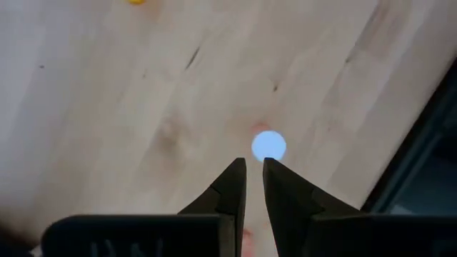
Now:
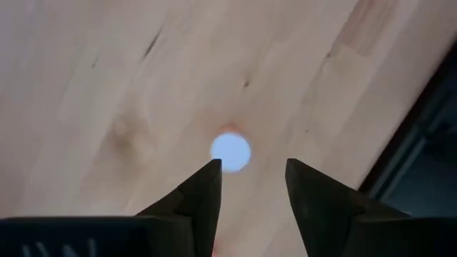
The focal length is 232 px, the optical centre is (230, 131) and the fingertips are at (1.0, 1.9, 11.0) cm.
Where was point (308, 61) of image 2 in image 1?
[330, 66]
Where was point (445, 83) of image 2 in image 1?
out of view
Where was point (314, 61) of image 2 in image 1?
[335, 66]
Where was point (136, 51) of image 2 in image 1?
[179, 64]
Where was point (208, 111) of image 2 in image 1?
[242, 113]
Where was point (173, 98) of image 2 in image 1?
[211, 102]
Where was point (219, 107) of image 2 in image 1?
[252, 109]
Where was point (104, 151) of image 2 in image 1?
[153, 149]
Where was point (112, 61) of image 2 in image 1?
[159, 73]
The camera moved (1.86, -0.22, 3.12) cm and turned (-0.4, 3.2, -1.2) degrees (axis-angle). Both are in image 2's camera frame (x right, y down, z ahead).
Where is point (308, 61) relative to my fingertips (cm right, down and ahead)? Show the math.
In image 1: (330, 66)
Lens distortion: small
With the camera's turn undone = (330, 66) rotated by (0.4, -3.2, 1.2) degrees = (316, 68)
Parallax in x = 316 - 308 = 8 px, too small to triangulate
Depth ≈ 19.9 cm
Right of the camera = (x - centre x) * depth / focal length = (308 - 230) * 19.9 / 232 = 6.7 cm
Down from the camera = (y - centre y) * depth / focal length = (61 - 131) * 19.9 / 232 = -6.0 cm
Offset = (right, down, depth) - fingertips = (6.7, -6.0, 19.9) - (1.0, 1.9, 11.0) = (5.7, -7.9, 8.9) cm
Between the fingers? no
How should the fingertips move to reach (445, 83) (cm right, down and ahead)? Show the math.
In image 1: out of view, so can't triangulate
Depth ≈ 20.0 cm
Right of the camera ≈ 18.8 cm
Down from the camera ≈ -4.1 cm
Offset = (right, down, depth) - fingertips = (18.8, -4.1, 20.0) - (1.0, 1.9, 11.0) = (17.8, -6.0, 9.0) cm
Between the fingers? no
